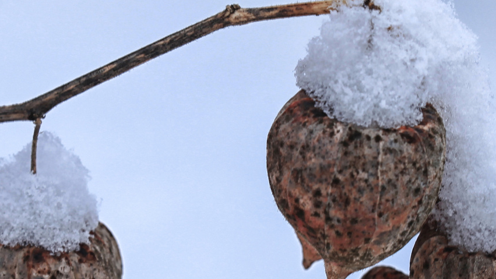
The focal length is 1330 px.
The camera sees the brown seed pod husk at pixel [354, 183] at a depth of 313 mm.
